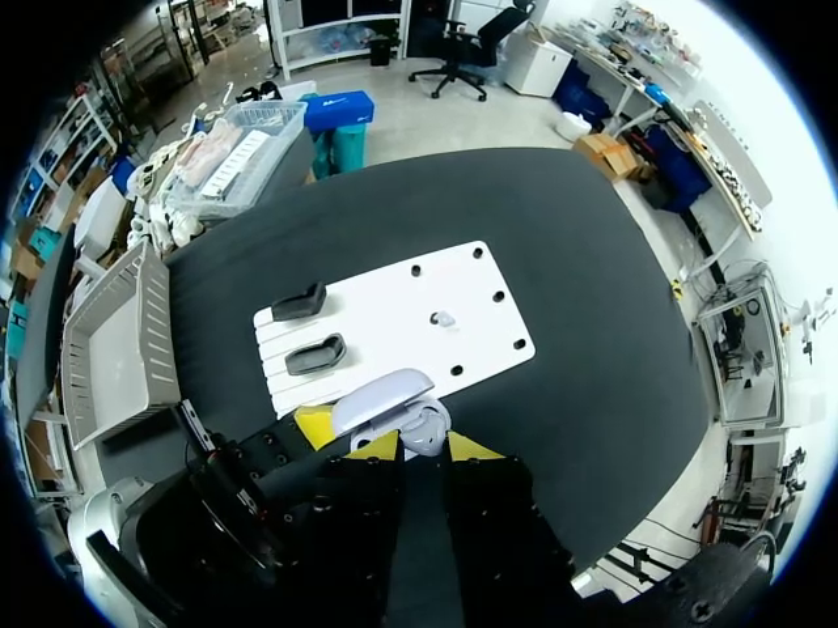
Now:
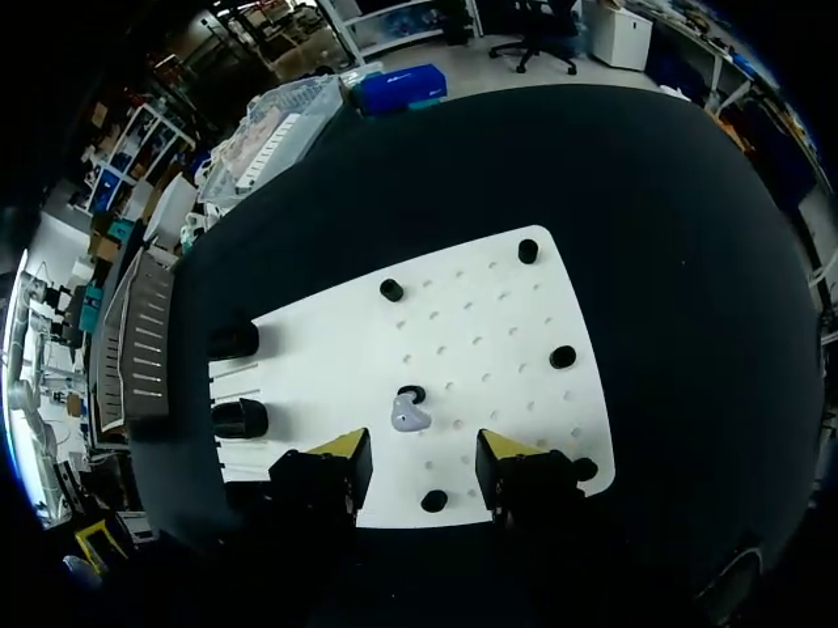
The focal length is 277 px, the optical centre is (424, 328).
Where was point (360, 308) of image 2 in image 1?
[398, 281]
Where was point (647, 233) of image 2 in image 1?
[534, 243]
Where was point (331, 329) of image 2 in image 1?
[381, 293]
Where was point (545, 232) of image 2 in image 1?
[485, 245]
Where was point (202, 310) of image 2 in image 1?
[229, 295]
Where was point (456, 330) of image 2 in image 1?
[451, 289]
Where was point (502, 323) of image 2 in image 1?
[471, 285]
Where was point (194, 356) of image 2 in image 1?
[224, 334]
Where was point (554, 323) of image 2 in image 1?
[494, 284]
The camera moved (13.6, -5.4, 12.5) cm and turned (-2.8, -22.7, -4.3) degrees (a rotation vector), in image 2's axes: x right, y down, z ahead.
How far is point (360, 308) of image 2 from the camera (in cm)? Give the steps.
In image 1: (398, 281)
Lens distortion: small
With the camera's turn undone = (398, 281) rotated by (2.8, 22.7, 4.3) degrees = (515, 267)
Shift in x = 515 - 360 = 155 px
Pixels from centre = 515 - 424 = 91 px
Depth = (focal length * move right - pixels from centre * move ahead) / shift = (277 * 13.6 - 91 * 12.5) / 155 = (3767.2 - 1137.5) / 155 = 2629.7 / 155 = 17.0 cm
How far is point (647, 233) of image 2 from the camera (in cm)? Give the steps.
In image 1: (534, 243)
Lens distortion: too large to triangulate
Depth ~ 13.5 cm
